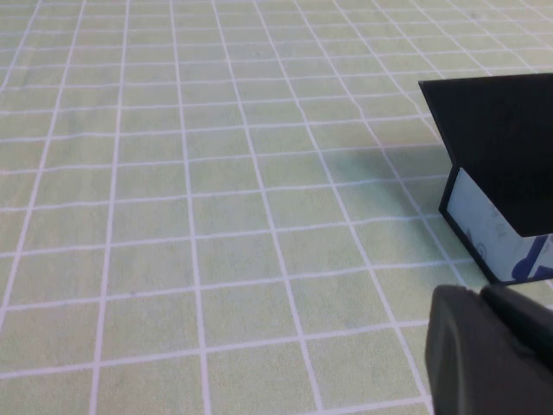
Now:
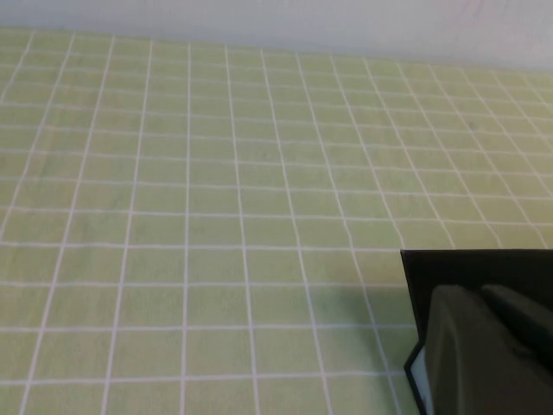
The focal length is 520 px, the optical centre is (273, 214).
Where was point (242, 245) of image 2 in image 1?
[244, 125]
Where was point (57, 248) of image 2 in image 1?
[42, 141]
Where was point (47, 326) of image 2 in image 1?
[36, 204]
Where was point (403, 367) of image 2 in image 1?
[438, 209]
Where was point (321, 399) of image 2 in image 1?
[351, 244]
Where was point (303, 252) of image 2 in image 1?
[311, 126]
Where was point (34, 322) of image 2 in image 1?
[21, 201]
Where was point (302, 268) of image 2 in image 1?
[313, 139]
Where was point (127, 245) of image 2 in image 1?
[118, 134]
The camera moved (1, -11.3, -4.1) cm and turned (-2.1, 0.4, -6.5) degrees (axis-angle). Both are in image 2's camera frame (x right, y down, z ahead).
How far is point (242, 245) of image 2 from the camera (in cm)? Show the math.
In image 1: (244, 125)
Lens distortion: small
Without the rotation = (244, 125) rotated by (2.1, -0.4, 6.5) degrees = (252, 102)
Disparity in y = 102 − 245 = -143 px
Pixels from centre = 102 − 214 = -112 px
Depth = (focal length × move down − pixels from centre × move ahead) ÷ disparity = (520 × (-11.3) − (-112) × (-4.1)) ÷ (-143) = (-5876 − 459.2) ÷ (-143) = -6335.2 ÷ (-143) = 44.3 cm
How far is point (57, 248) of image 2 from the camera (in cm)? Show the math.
In image 1: (42, 141)
Lens distortion: small
Without the rotation = (42, 141) rotated by (2.1, -0.4, 6.5) degrees = (47, 95)
Disparity in y = 95 − 248 = -153 px
Pixels from centre = 95 − 214 = -119 px
Depth = (focal length × move down − pixels from centre × move ahead) ÷ disparity = (520 × (-11.3) − (-119) × (-4.1)) ÷ (-153) = (-5876 − 487.9) ÷ (-153) = -6363.9 ÷ (-153) = 41.6 cm
